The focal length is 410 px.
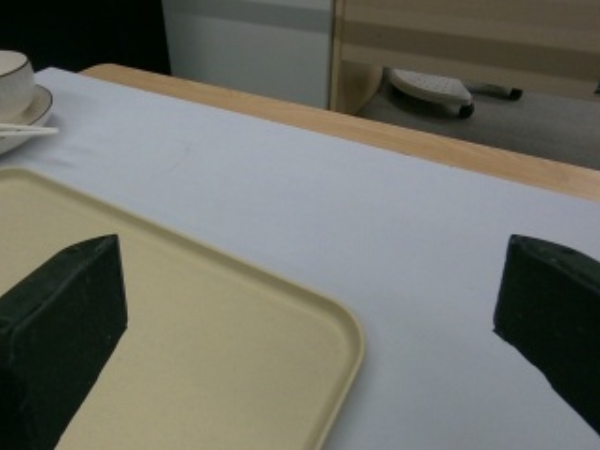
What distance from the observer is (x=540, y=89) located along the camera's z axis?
1.212 m

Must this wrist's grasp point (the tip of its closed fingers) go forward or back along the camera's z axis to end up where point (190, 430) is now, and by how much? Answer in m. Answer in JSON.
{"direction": "forward", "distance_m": 0.092}

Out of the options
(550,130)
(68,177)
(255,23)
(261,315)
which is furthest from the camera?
(550,130)

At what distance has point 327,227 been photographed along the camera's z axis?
0.327 m

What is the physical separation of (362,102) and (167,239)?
1674 millimetres

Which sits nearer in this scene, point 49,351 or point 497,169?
point 49,351

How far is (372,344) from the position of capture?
24.8 centimetres

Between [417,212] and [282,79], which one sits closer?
[417,212]

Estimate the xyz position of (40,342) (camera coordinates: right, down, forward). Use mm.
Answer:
(-39, 18, 59)

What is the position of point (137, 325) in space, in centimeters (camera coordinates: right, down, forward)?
(-10.3, 6.3, 25.1)

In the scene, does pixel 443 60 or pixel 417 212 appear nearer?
pixel 417 212

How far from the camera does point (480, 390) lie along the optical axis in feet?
0.747

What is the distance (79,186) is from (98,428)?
0.237 meters

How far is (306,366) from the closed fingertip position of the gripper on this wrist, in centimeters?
14.2

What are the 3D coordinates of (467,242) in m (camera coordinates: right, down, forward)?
(0.127, 0.014, 0.318)

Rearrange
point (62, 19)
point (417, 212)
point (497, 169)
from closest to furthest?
point (417, 212)
point (497, 169)
point (62, 19)

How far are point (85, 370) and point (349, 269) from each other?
23.5 centimetres

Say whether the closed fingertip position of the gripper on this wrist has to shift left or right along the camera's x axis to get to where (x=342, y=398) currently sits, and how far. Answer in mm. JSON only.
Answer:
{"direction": "right", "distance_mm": 20}

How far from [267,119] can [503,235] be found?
0.294m

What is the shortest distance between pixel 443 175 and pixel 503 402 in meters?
0.218

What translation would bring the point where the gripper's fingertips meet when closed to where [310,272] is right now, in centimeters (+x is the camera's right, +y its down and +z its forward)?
(0.6, 2.7, 17.8)

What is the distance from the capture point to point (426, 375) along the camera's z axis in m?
0.233

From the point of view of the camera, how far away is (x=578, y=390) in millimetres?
78

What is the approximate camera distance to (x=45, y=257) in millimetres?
290

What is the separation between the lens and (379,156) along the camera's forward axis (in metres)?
0.411

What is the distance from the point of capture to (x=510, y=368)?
23.9 centimetres

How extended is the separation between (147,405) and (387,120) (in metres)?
1.685
